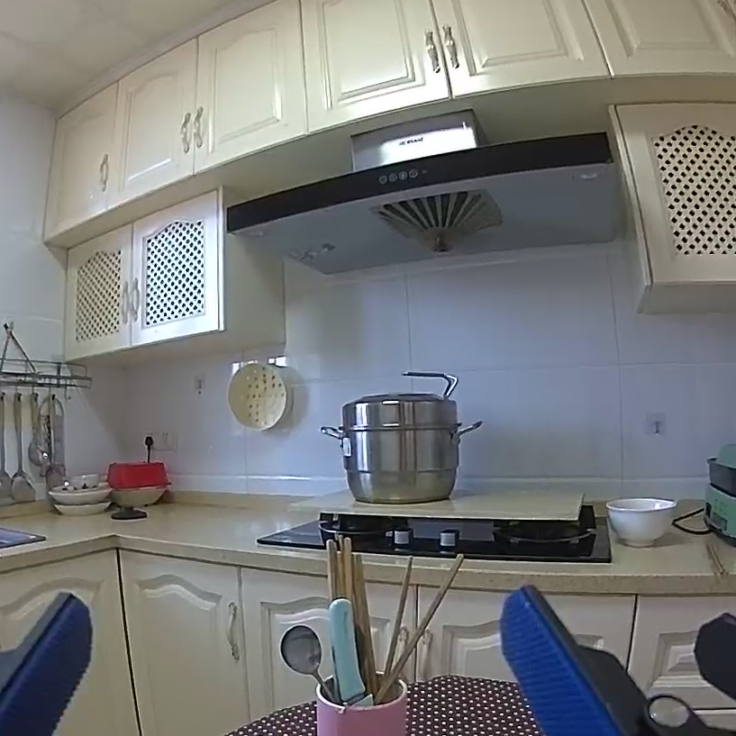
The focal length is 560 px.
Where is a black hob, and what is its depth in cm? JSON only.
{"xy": [582, 540], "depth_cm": 100.5}
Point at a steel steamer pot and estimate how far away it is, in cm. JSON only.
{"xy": [396, 439], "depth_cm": 119.4}
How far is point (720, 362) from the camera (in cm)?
107.8
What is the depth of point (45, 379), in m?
1.771
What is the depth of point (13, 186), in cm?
162.9
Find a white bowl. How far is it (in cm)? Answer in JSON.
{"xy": [637, 520], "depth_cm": 90.2}
